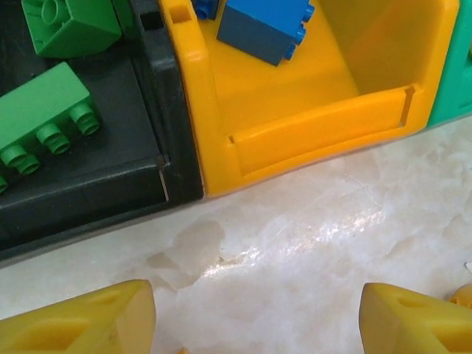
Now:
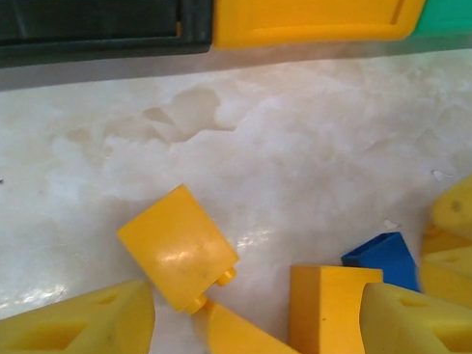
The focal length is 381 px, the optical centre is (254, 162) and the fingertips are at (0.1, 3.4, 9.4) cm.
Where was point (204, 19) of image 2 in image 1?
[190, 180]
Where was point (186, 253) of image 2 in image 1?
out of view
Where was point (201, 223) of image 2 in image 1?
out of view
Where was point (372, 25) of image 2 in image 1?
[378, 133]
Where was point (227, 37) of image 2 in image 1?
[218, 185]
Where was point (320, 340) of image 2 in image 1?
out of view
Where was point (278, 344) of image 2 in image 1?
out of view
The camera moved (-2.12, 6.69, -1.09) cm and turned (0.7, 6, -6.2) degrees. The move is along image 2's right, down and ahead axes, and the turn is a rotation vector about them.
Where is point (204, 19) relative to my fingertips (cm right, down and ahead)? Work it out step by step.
In image 1: (190, 180)
Lens distortion: small
Without the rotation = (190, 180) rotated by (-0.7, -6, 6.2) degrees = (146, 176)
Disparity in y = 176 - 19 = 157 px
Pixels from centre = 176 - 162 = 14 px
Depth = (focal length × move down - pixels from centre × move ahead) / disparity = (381 × 6.69 - 14 × (-1.09)) / 157 = (2548.89 - (-15.26)) / 157 = 2564.15 / 157 = 16.3 cm
Right of the camera = (x - centre x) × depth / focal length = (204 - 254) × 16.3 / 381 = -2.1 cm
Down from the camera = (y - centre y) × depth / focal length = (19 - 162) × 16.3 / 381 = -6.1 cm
From the fingertips = (right, down, depth) - fingertips = (-2.1, -6.1, 16.3) - (0.1, 3.4, 9.4) = (-2.2, -9.5, 6.9) cm
Would the fingertips close on that exact spot? no
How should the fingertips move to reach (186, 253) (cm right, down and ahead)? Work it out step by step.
In image 1: out of view, so can't triangulate
Depth by eye ≈ 14.6 cm
Right of the camera = (x - centre x) × depth / focal length = (186 - 254) × 14.6 / 381 = -2.6 cm
Down from the camera = (y - centre y) × depth / focal length = (253 - 162) × 14.6 / 381 = 3.5 cm
From the fingertips = (right, down, depth) - fingertips = (-2.6, 3.5, 14.6) - (0.1, 3.4, 9.4) = (-2.7, 0.1, 5.2) cm
Would the fingertips close on that exact spot? no
